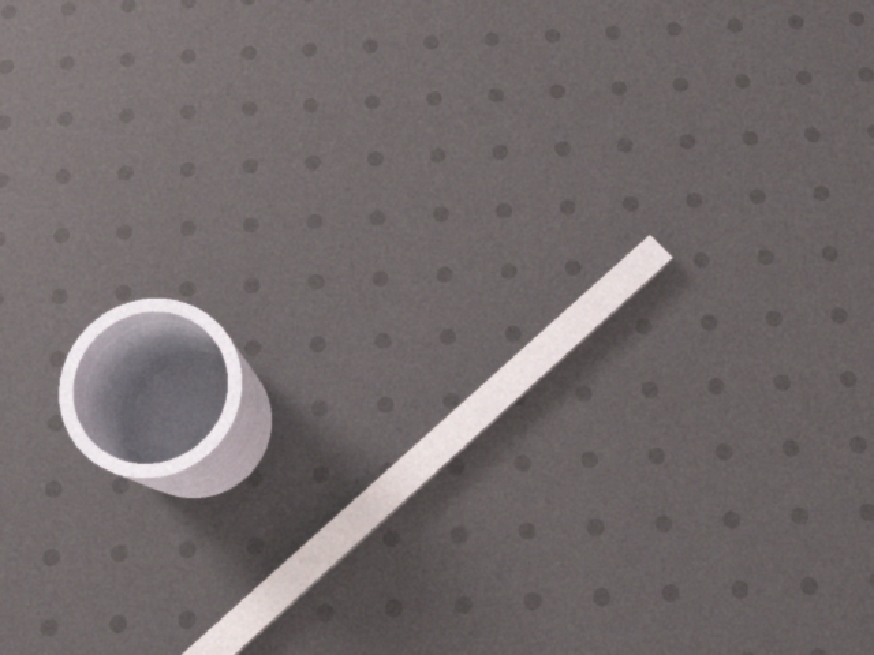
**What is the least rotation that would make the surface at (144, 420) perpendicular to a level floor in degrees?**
90

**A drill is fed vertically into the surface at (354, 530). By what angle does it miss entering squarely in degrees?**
0

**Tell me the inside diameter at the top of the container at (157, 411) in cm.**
3.4

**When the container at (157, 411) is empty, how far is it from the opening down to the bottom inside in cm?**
4.3

